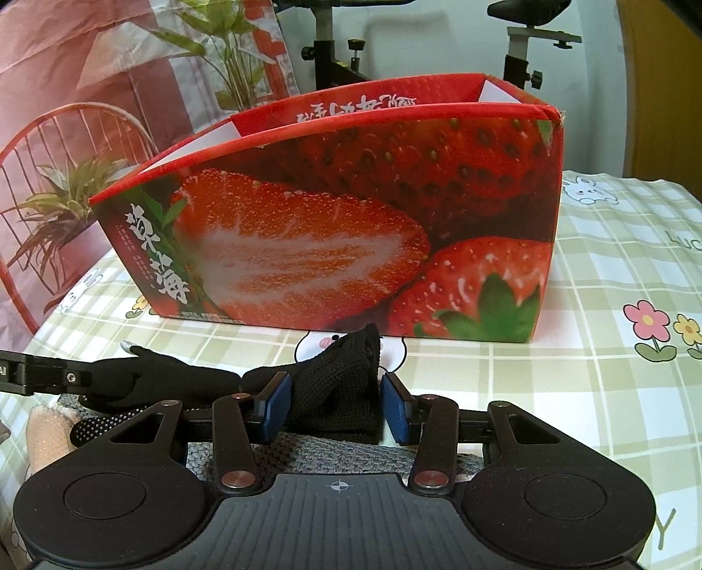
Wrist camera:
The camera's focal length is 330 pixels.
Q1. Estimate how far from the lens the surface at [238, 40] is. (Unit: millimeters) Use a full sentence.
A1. In camera coordinates, the surface at [238, 40] has a depth of 615 millimeters.

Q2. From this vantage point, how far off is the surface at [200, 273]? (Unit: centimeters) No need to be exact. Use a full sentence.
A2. The range from the camera to the surface at [200, 273] is 21 centimeters.

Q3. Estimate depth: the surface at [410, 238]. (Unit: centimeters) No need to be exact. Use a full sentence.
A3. The surface at [410, 238] appears at a camera distance of 14 centimeters.

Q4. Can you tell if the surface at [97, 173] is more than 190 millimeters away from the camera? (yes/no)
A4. Yes.

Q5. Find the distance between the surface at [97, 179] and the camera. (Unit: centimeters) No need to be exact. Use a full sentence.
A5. Relative to the camera, the surface at [97, 179] sits at a depth of 47 centimeters.

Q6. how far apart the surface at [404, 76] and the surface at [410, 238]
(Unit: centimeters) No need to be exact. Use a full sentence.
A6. The direct distance between the surface at [404, 76] and the surface at [410, 238] works out to 118 centimeters.

